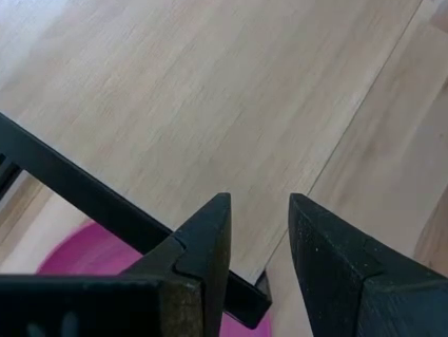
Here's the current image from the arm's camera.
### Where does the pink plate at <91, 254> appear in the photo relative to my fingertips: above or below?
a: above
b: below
b: below

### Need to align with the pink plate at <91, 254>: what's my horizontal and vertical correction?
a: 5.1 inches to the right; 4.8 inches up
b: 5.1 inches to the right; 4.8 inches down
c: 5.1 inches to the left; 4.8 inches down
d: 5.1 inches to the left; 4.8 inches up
c: 5.1 inches to the left; 4.8 inches down

